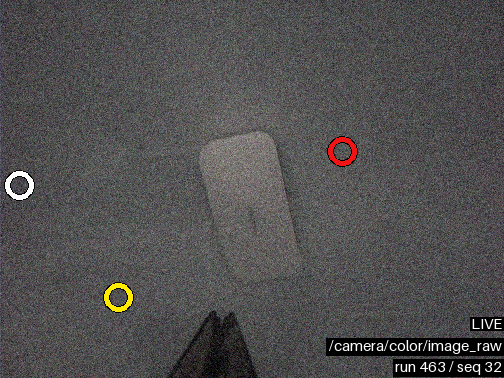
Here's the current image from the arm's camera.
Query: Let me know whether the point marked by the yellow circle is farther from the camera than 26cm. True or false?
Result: true
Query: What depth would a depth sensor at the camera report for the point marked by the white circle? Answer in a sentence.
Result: The image puts the point marked by the white circle at a depth of 30.9cm.
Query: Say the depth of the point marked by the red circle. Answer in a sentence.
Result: The point marked by the red circle sits 29.1cm from the camera.
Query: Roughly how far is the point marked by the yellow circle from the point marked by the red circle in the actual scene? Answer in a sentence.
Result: The estimated distance from the point marked by the red circle to the point marked by the yellow circle is 24.4cm.
